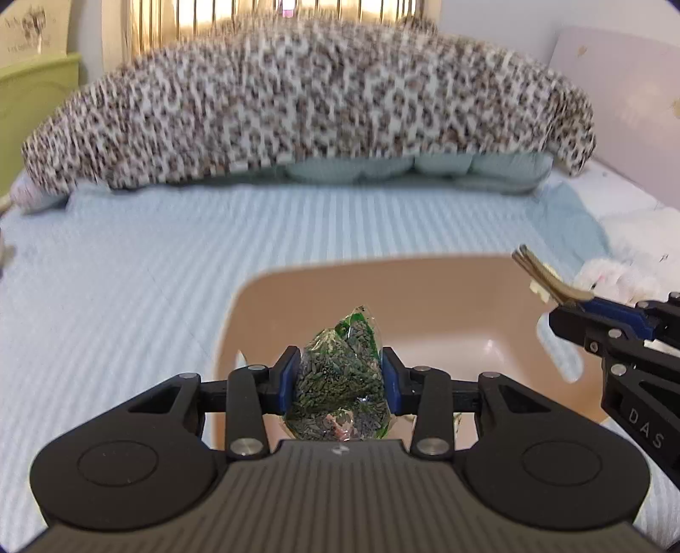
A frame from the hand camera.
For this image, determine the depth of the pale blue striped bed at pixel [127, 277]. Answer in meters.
Approximately 0.395 meters.
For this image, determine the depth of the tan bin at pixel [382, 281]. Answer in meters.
Approximately 0.287 meters.
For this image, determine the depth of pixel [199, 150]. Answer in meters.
Approximately 0.575 meters.
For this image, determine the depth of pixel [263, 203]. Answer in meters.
Approximately 0.575 meters.
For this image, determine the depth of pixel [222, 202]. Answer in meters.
Approximately 0.573 meters.
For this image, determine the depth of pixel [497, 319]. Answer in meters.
Approximately 0.323 meters.
